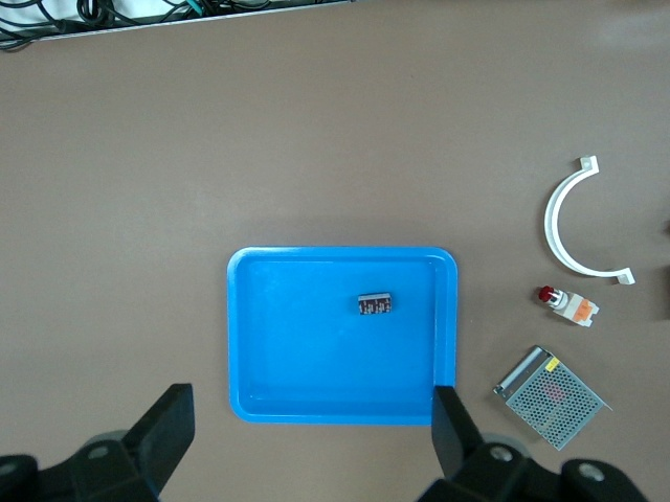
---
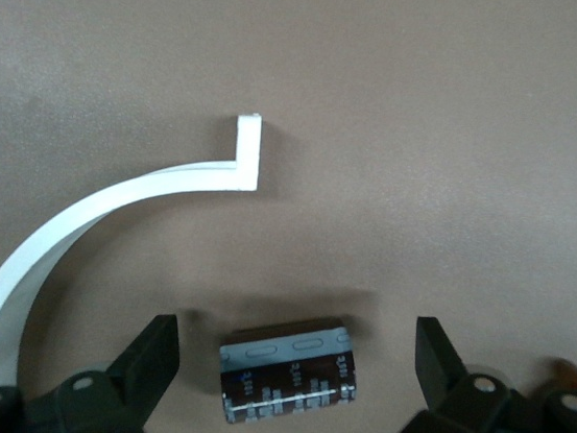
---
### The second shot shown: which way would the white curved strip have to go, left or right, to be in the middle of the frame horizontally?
Right

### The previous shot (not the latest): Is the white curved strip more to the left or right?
Right

